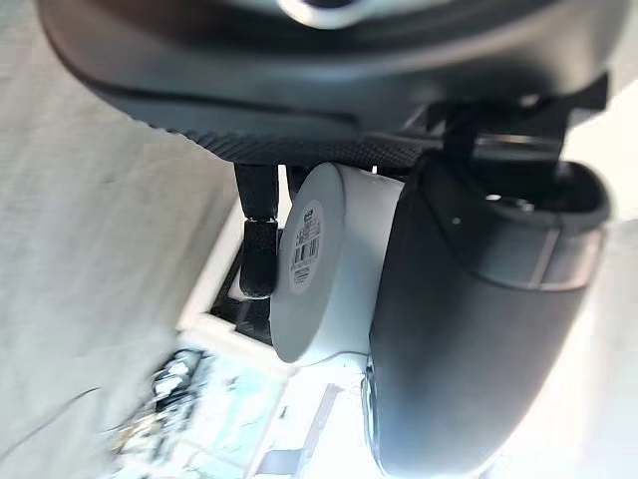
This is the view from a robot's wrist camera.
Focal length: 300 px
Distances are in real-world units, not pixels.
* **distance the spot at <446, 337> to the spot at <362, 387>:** 0.04 metres
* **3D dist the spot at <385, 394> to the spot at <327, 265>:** 0.03 metres
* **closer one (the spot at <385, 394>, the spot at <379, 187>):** the spot at <385, 394>
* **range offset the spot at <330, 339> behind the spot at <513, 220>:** 0.04 metres
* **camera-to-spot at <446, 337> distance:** 0.05 metres
